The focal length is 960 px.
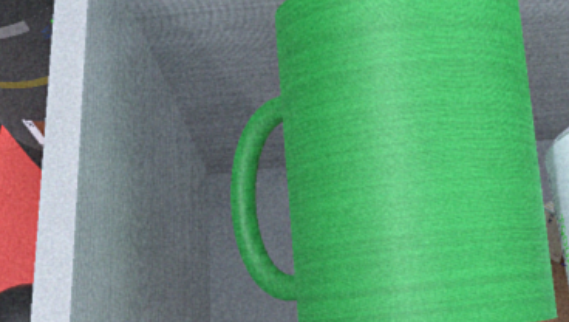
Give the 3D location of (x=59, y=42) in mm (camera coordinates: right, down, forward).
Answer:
(-75, -40, 336)

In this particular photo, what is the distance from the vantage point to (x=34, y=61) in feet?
1.471

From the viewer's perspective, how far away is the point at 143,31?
42.3 centimetres

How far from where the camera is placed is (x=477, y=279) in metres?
0.288

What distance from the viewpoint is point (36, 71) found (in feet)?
1.496

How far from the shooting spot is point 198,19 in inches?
16.37

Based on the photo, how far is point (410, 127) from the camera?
0.968 ft

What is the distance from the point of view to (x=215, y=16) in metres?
0.414

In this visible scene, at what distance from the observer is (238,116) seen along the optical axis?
1.619ft

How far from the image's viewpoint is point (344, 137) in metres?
0.303
